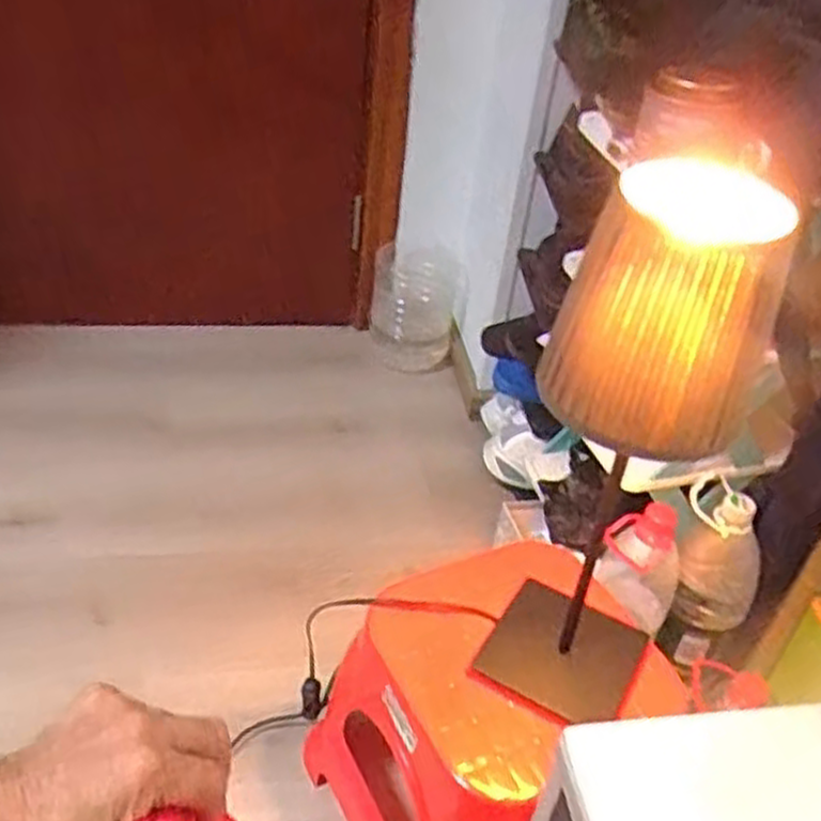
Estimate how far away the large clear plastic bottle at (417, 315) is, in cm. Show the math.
Endpoints: (419, 247), (419, 372)
Actual size ≈ 23.2 cm
Apparent size = 372 − 247 = 125 px
Focal length ≈ 840 px
Distance from the camera = focal length × actual size ÷ apparent size = 840 × 23.2 ÷ 125 = 155.9 cm
